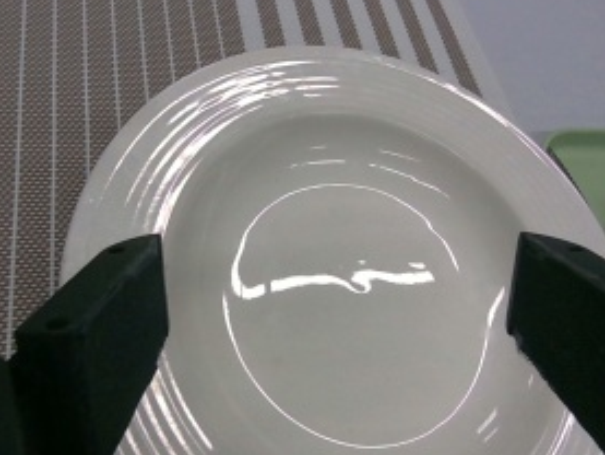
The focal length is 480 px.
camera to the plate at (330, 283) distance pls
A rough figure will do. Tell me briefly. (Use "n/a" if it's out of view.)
19 centimetres.

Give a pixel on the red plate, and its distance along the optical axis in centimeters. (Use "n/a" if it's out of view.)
n/a

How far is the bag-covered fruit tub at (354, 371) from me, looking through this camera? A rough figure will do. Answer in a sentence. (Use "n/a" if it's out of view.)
n/a

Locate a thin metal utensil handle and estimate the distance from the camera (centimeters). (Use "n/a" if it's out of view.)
n/a

